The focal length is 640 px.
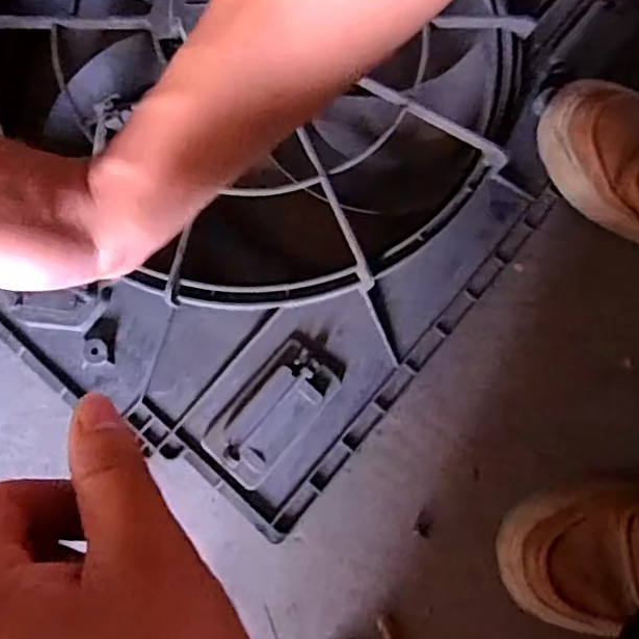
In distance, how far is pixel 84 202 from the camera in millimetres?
263

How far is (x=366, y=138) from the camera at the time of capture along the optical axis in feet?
1.765

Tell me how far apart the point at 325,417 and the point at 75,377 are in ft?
0.705

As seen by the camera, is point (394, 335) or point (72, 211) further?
point (394, 335)

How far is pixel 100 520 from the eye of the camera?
0.185 metres

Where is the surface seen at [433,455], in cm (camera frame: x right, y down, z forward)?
(9.7, 11.4, 58.7)

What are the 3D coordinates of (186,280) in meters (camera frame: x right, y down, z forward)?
(-0.111, -0.034, 0.520)

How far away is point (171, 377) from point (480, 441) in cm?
27.4

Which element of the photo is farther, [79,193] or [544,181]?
[544,181]

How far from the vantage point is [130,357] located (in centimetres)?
54.3

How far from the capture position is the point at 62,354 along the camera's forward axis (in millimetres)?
532

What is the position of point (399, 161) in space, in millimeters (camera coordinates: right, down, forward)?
(74, -151, 592)

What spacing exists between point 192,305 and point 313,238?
12.0 cm

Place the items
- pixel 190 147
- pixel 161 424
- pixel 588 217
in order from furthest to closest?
pixel 588 217 → pixel 161 424 → pixel 190 147

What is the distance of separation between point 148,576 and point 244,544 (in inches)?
16.11

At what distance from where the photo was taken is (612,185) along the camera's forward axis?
54.1 centimetres

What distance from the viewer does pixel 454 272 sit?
57.1 cm

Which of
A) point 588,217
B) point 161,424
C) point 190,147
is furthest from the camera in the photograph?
point 588,217

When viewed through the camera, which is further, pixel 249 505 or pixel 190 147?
pixel 249 505

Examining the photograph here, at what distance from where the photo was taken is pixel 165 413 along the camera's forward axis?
54.2cm

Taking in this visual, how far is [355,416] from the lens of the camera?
21.96 inches

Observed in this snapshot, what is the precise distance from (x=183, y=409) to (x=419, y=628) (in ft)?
0.859
